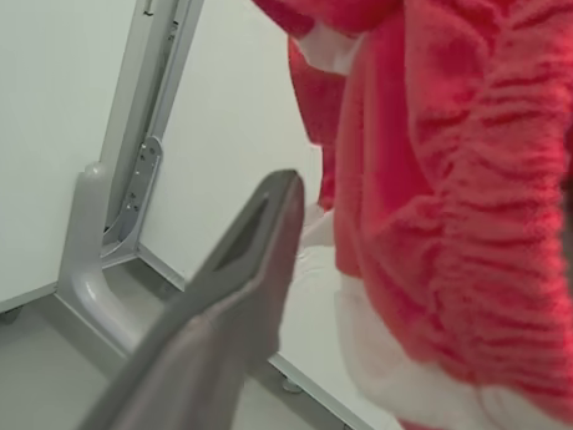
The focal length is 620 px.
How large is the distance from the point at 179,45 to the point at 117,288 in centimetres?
36.2

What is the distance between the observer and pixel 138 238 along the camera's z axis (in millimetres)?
938

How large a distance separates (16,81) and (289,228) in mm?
583

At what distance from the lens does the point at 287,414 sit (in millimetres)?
864

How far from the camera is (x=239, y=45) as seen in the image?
745 millimetres

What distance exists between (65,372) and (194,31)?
1.465 ft

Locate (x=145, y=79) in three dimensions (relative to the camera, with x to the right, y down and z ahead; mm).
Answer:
(-177, -173, 807)

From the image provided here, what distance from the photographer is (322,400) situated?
800 millimetres

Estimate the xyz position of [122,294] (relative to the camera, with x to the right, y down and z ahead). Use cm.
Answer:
(-22.6, 11.1, 94.4)

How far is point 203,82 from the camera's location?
0.79 meters

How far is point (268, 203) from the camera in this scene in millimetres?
102

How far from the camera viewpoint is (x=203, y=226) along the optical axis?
854 millimetres

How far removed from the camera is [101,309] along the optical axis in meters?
0.80

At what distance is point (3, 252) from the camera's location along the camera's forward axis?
0.73m

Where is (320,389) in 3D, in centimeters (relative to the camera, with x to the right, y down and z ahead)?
(4.7, 21.8, 80.2)
